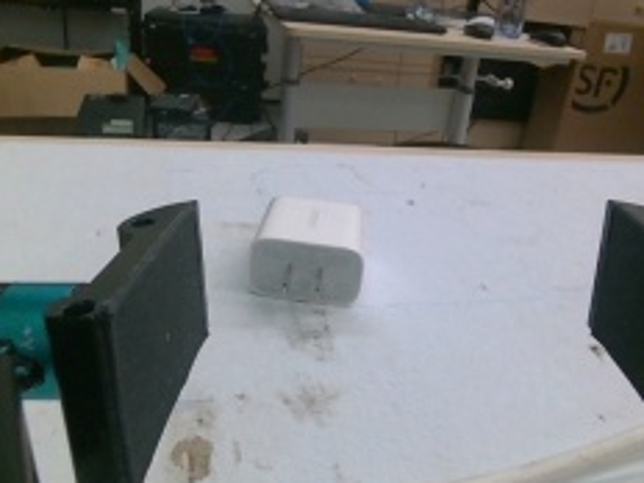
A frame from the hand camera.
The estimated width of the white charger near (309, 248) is 4.4 cm.
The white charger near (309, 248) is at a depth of 24.5 cm.
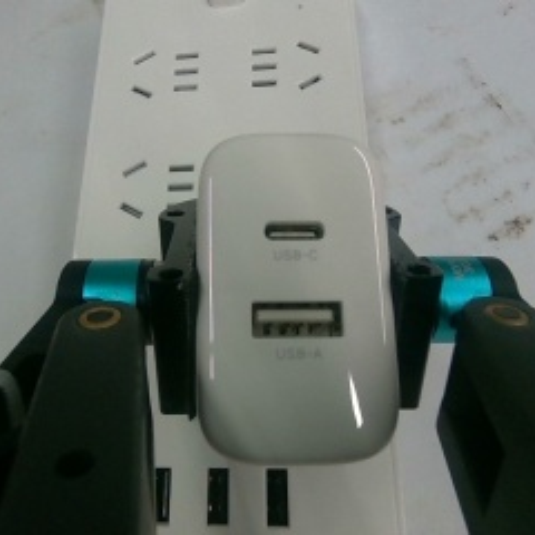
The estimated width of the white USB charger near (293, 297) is 3.4 cm.
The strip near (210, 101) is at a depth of 15.3 cm.
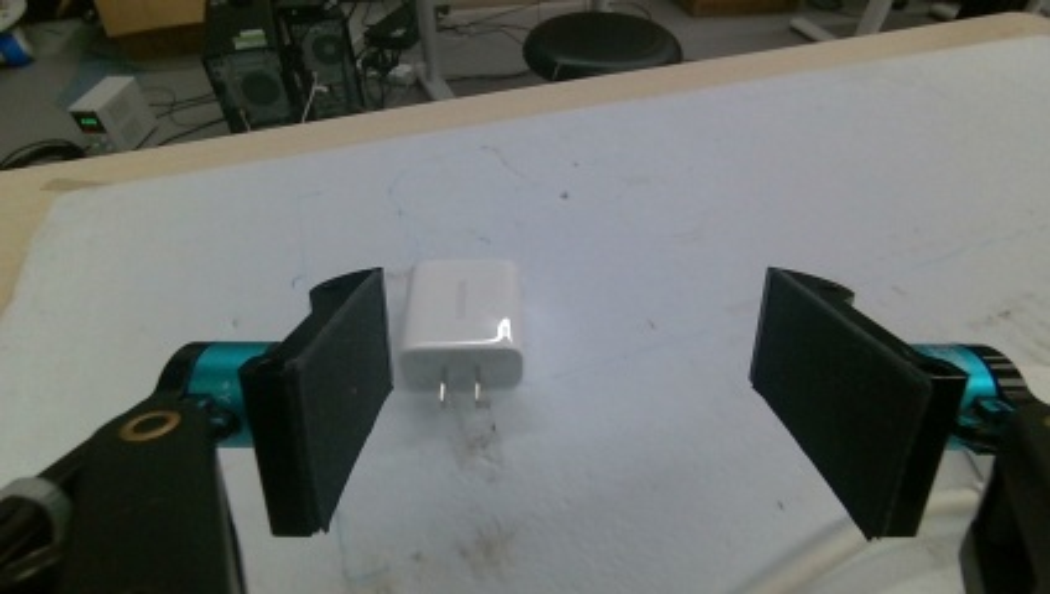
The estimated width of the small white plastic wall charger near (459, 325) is 4.2 cm.
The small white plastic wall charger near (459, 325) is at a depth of 20.4 cm.
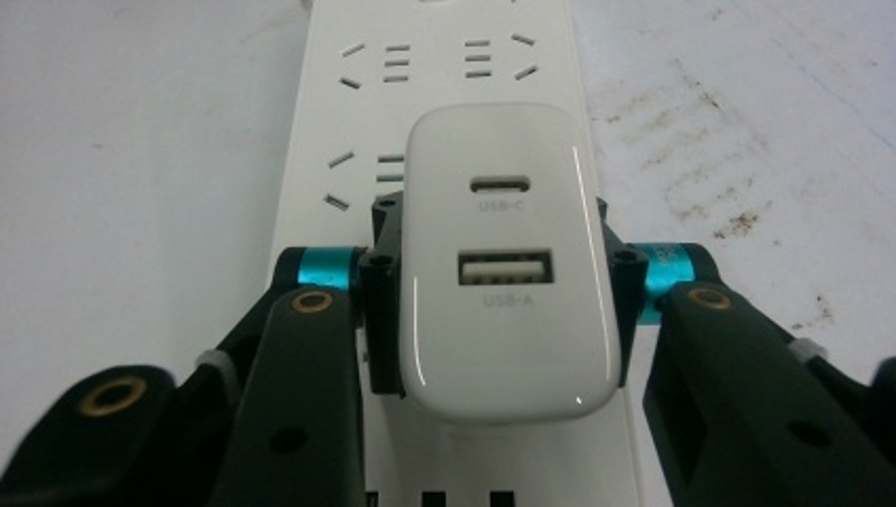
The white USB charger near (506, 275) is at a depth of 7.9 cm.
